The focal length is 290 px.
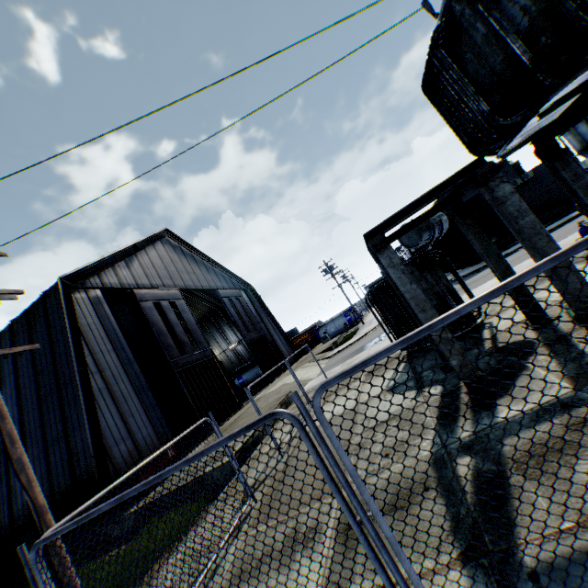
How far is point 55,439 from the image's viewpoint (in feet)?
42.2

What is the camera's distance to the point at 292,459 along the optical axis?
303 inches

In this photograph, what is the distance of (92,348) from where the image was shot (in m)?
14.6

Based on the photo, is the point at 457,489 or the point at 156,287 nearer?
the point at 457,489

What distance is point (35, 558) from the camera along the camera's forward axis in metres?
3.21

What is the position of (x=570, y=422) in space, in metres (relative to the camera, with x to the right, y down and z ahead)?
(3.37, 1.57, 3.59)

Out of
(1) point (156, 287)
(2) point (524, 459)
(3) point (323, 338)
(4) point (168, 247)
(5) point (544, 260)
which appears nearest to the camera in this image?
(5) point (544, 260)

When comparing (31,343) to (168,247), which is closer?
(31,343)

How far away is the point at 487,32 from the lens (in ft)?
17.6

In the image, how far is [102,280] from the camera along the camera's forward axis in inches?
691

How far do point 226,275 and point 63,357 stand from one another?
2031 cm

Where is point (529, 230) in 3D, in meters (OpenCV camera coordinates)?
(3.98, -1.08, 4.97)

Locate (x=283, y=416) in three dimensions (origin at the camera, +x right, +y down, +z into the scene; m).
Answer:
(-0.08, 0.98, 2.35)

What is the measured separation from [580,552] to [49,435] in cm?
1750

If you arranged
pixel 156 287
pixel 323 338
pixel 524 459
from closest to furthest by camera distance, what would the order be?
pixel 524 459
pixel 156 287
pixel 323 338

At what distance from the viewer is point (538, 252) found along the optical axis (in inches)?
194

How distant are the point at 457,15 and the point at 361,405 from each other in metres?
9.22

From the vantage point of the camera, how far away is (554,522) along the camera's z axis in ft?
8.63

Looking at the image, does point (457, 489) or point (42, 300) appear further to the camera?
point (42, 300)

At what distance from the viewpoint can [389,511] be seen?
3.94 m

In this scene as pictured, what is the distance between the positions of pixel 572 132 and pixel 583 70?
64.3 metres

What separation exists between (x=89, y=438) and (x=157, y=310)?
10.3 metres

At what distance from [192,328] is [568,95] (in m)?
21.9
